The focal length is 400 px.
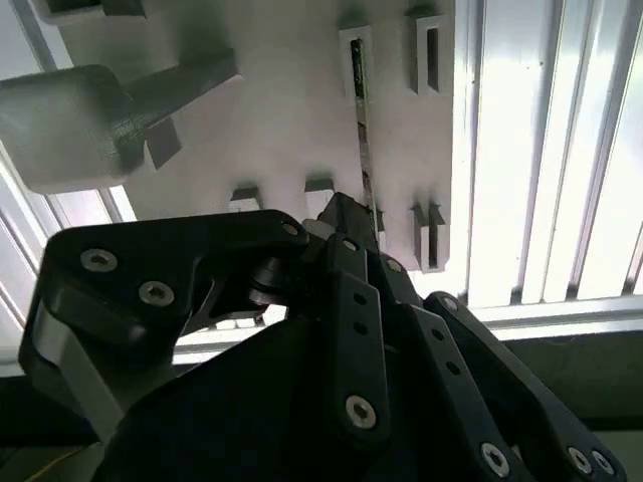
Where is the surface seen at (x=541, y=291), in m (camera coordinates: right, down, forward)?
(0.166, 0.040, 0.296)

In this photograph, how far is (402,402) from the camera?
81 millimetres

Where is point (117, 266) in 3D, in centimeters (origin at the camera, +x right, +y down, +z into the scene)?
(-3.9, 0.5, 7.5)

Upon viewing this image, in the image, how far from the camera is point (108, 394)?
0.216 feet

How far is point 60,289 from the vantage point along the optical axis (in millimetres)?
69

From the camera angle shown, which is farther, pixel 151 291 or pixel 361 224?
pixel 361 224

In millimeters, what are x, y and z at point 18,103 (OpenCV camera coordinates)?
(-71, -32, 93)

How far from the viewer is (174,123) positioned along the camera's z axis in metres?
0.231

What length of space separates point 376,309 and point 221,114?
0.574ft

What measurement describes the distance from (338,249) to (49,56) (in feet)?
0.710

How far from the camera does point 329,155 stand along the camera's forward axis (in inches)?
9.43

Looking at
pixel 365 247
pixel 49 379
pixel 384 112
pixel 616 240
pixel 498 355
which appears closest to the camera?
pixel 49 379

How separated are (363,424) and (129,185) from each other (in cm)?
23.9

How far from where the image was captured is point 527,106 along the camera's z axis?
228 millimetres

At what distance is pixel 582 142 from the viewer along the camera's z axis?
237 millimetres

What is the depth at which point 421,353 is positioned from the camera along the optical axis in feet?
0.289

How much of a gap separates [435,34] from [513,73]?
63 mm

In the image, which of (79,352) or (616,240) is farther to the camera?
(616,240)

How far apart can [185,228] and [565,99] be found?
22.8 centimetres

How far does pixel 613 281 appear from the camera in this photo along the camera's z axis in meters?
0.287

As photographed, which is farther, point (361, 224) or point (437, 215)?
point (437, 215)

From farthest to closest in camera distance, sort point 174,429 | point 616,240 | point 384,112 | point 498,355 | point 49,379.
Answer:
point 616,240 → point 384,112 → point 498,355 → point 49,379 → point 174,429

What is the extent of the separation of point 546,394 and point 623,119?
0.209m
